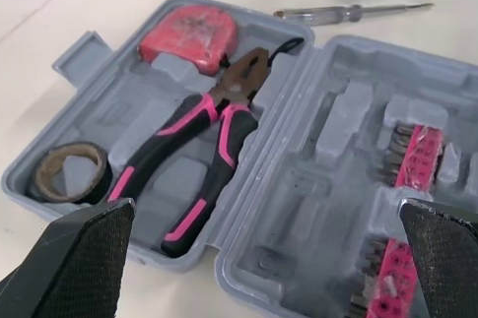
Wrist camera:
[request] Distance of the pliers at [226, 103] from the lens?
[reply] Somewhere near 24.6 centimetres.
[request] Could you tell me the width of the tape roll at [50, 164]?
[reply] Roughly 4.5 centimetres.
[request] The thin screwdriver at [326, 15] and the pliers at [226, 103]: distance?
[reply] About 13.4 centimetres.
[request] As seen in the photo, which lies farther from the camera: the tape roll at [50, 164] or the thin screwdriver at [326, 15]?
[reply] I think the thin screwdriver.
